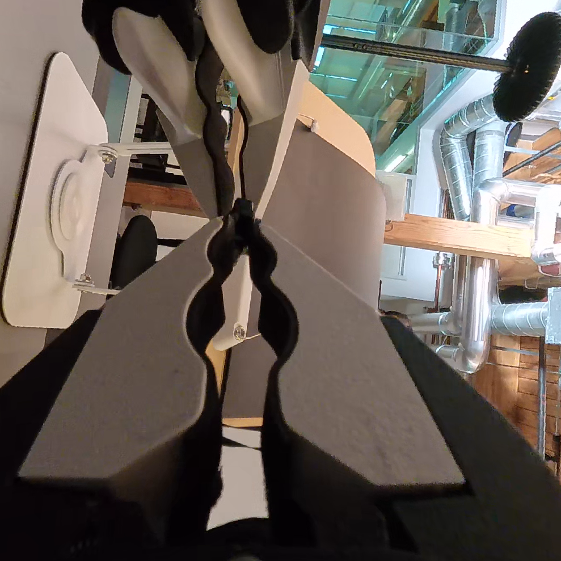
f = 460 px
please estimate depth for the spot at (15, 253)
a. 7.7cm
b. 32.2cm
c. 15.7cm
b. 32.2cm

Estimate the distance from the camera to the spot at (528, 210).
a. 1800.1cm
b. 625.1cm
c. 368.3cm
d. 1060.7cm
c. 368.3cm

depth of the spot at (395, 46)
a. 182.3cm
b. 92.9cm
a. 182.3cm

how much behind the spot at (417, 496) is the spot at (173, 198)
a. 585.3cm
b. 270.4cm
b. 270.4cm

